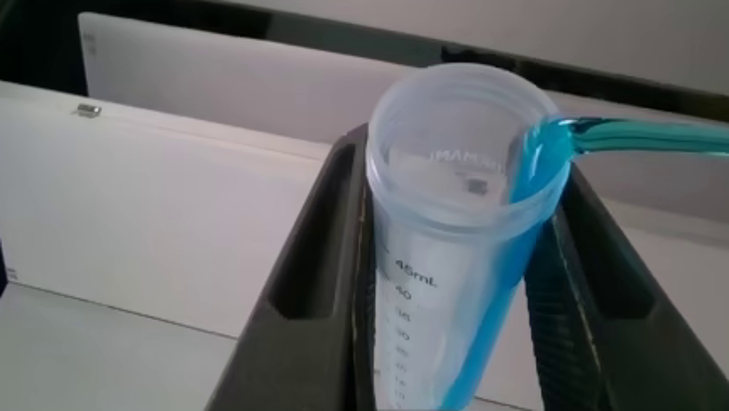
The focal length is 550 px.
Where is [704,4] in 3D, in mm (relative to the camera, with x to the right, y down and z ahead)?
(912, -538, 1377)

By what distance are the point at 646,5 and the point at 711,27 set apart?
176 millimetres

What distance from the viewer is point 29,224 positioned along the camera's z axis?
1.186m

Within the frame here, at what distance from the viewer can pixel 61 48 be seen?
6.667 feet

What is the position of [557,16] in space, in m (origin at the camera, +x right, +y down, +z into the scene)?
(0.528, -0.517, 1.434)

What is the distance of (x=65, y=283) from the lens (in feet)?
4.079

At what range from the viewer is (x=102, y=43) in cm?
125.7

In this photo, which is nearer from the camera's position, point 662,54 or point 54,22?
point 662,54

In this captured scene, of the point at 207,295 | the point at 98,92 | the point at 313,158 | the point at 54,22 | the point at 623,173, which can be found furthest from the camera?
the point at 54,22

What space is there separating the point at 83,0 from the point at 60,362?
1.461 meters

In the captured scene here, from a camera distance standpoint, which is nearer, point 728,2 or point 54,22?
point 728,2

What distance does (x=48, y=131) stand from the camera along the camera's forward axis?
1044 mm

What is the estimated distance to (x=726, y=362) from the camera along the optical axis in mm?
864

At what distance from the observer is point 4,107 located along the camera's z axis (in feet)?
3.441

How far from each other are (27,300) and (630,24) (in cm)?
162.5

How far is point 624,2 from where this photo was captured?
1408 mm

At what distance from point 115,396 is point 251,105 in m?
0.664

